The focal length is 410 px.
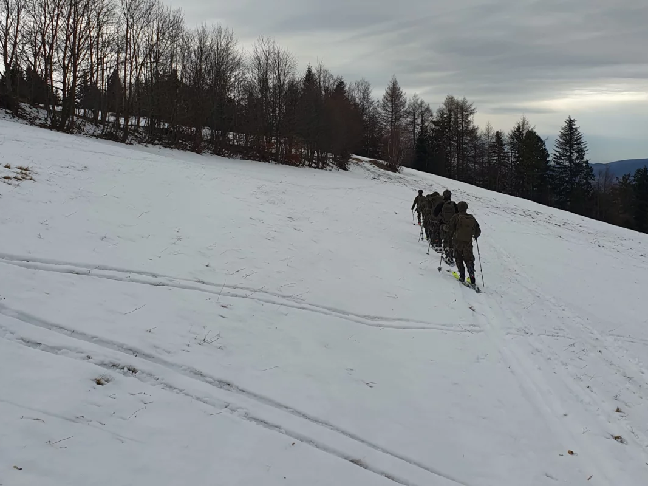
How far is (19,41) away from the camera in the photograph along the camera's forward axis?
25.9 metres

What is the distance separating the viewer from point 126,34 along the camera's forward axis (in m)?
30.4

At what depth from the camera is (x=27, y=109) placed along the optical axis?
27598 millimetres

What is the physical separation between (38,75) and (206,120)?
11.1 meters

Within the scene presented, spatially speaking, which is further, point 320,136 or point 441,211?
point 320,136

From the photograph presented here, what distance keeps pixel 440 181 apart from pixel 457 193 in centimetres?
868

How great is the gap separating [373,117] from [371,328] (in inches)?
2353

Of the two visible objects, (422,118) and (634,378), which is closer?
(634,378)

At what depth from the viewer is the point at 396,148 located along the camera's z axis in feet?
153

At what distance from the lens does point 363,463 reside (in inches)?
172

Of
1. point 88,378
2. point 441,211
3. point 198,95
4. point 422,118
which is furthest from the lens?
point 422,118

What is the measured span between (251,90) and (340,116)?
8.49 m

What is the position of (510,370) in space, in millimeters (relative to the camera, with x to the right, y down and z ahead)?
(3211, 2185, 6915)

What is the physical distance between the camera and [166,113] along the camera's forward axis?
31.8m

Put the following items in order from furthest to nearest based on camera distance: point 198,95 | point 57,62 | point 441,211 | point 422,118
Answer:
point 422,118 → point 198,95 → point 57,62 → point 441,211

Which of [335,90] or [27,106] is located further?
[335,90]

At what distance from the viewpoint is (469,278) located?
36.9 feet

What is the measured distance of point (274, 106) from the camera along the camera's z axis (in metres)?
36.1

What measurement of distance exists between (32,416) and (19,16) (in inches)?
1229

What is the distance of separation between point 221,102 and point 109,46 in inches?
335

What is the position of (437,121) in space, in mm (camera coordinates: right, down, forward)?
(17596, -18833, 62463)

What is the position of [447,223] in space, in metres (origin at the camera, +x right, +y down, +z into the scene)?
(3.93, -0.63, 12.79)

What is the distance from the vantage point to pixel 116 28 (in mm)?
29877
